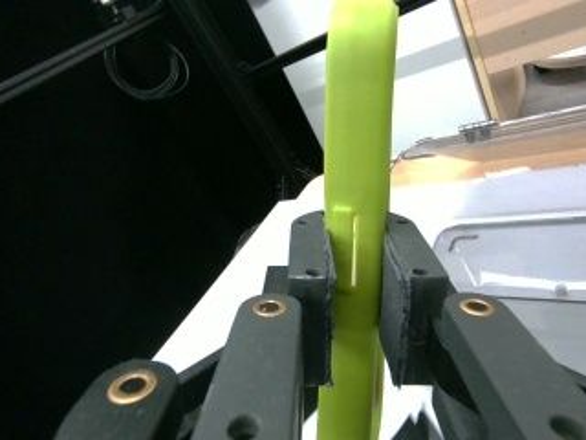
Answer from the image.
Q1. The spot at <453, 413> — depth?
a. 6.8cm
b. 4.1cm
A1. a

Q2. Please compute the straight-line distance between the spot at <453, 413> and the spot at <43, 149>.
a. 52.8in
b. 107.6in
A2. a

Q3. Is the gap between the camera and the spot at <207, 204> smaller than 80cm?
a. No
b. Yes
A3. a

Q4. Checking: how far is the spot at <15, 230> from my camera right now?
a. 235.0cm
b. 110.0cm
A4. b

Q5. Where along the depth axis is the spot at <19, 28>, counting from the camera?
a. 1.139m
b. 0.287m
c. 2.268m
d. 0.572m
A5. a

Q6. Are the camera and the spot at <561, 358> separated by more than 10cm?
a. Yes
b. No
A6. a

